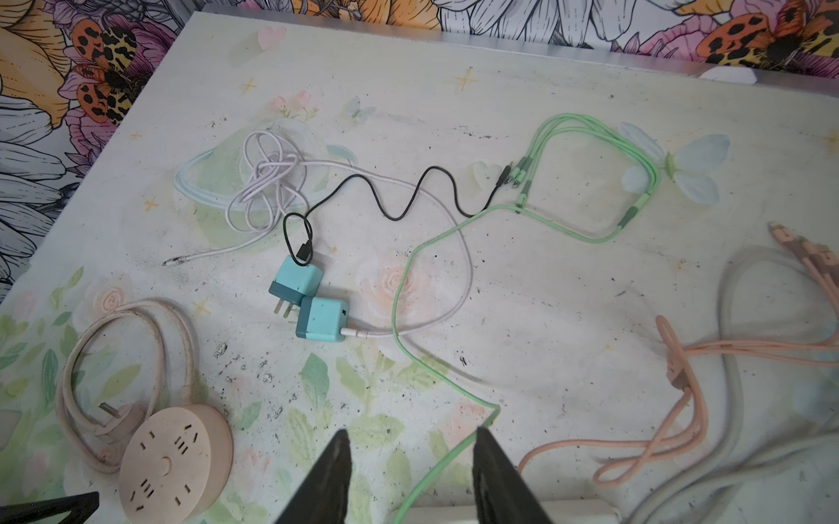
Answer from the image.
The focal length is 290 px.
Question: With the camera looking straight north, which compass direction, east or west, leads from the plug at pixel 321,321 toward the white power strip at pixel 592,506?
Answer: east

Question: If the plug at pixel 321,321 tows the white power strip at pixel 592,506 behind it, which way is the pair heading in the image, left or right?
Answer: left

Question: Calling sorted(objects, key=lambda o: o.y) on pixel coordinates with y pointing down, which is last, the white power strip at pixel 592,506 or the plug at pixel 321,321?
Answer: the white power strip

